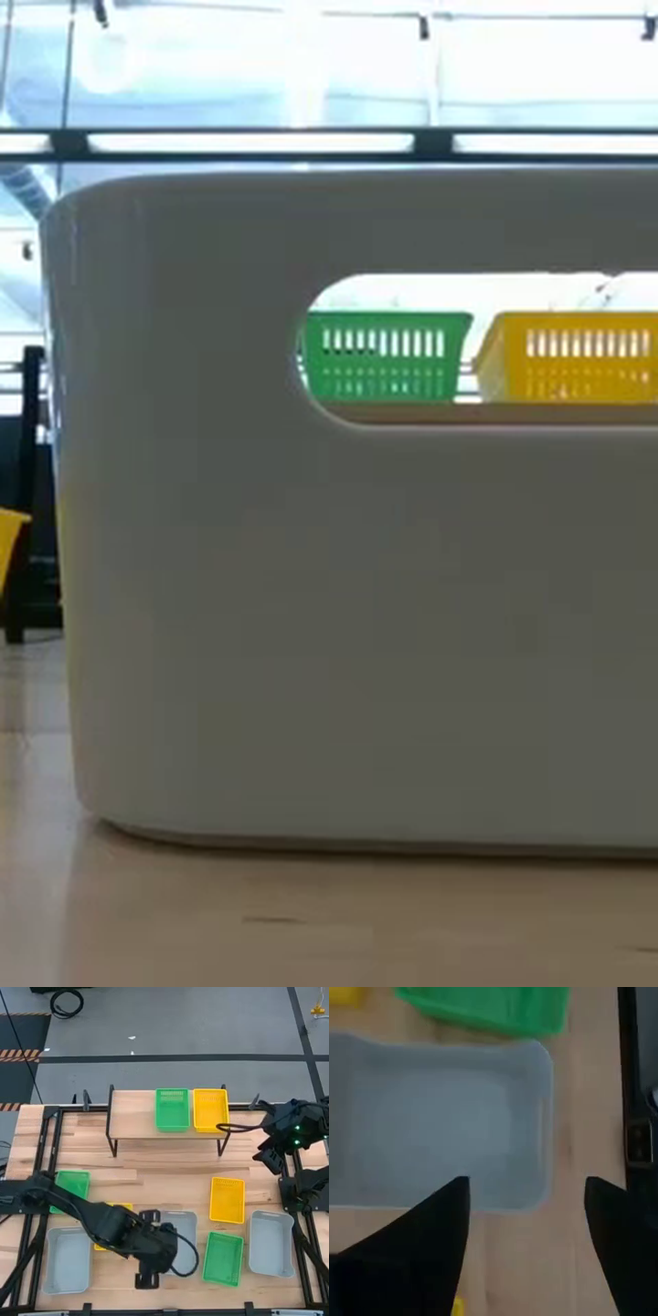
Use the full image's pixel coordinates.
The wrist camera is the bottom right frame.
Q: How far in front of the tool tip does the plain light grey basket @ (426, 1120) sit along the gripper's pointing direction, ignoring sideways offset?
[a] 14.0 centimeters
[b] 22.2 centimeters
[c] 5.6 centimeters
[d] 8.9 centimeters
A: b
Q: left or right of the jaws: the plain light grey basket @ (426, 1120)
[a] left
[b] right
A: a
